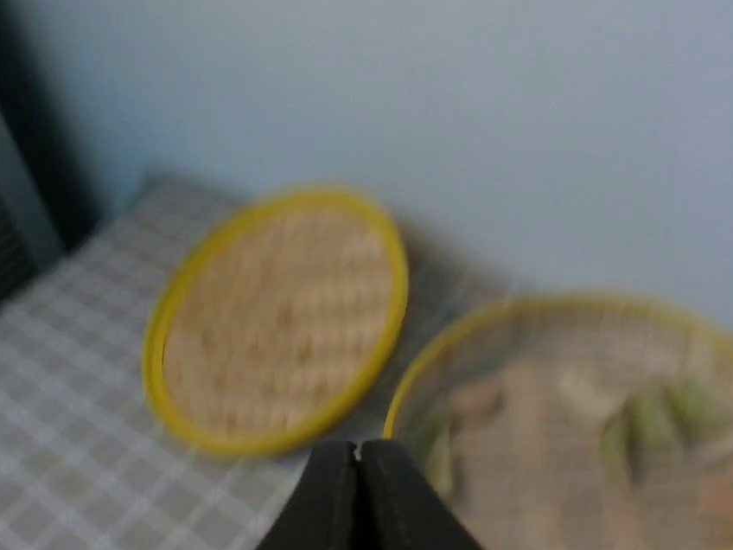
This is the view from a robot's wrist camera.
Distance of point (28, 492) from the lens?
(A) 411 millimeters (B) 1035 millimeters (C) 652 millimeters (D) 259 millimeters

C

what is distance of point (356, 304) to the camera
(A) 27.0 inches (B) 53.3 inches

A

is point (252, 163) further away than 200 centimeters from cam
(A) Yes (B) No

B

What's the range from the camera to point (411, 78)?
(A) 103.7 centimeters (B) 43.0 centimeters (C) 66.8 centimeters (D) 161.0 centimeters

C

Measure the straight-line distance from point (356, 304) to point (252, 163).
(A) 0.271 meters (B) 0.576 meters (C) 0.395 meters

A

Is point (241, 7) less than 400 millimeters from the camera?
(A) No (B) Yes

A

